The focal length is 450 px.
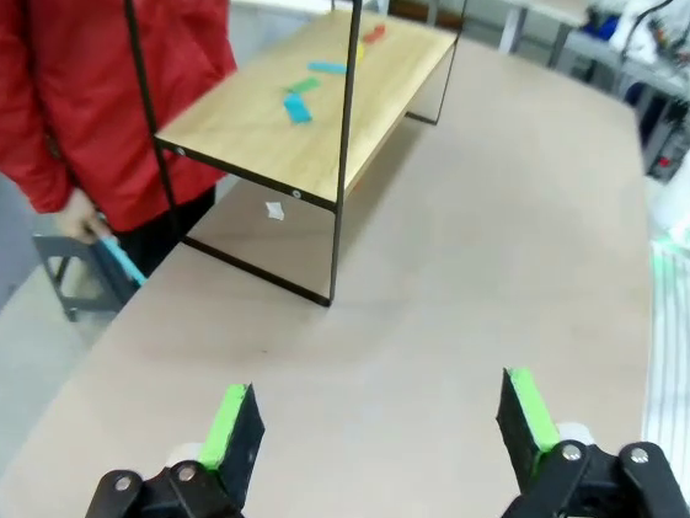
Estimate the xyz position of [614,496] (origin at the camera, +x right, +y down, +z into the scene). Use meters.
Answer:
(0.062, 0.055, 0.079)

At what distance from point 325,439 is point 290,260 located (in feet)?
0.705

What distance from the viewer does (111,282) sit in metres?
1.201

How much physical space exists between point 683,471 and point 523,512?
70.6cm

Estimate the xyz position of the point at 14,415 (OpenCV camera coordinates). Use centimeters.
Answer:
(-114.1, 54.1, 117.1)

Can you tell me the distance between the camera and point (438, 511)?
1.174 feet

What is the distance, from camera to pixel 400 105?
45.7cm

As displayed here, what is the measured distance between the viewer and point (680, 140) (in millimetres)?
2138

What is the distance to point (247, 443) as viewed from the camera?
12.1 cm

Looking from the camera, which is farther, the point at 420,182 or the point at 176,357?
the point at 420,182

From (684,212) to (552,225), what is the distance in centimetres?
45.1

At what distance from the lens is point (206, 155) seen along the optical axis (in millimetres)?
387

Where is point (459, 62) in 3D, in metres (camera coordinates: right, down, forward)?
(0.245, -0.421, 0.874)

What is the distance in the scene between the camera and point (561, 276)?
1.758ft

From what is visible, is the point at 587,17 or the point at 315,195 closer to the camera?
the point at 315,195

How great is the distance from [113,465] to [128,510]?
1.163 feet

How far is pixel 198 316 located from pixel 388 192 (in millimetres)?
300

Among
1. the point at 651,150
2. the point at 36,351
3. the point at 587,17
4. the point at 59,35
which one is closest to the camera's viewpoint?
the point at 59,35

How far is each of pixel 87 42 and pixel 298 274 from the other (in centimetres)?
40.9

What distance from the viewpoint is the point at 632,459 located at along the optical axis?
79 millimetres

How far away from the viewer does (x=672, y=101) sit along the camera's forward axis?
1.571 meters

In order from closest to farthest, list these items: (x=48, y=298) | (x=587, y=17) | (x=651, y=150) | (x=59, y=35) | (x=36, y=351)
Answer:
1. (x=59, y=35)
2. (x=36, y=351)
3. (x=48, y=298)
4. (x=587, y=17)
5. (x=651, y=150)

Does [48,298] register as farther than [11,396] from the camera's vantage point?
Yes
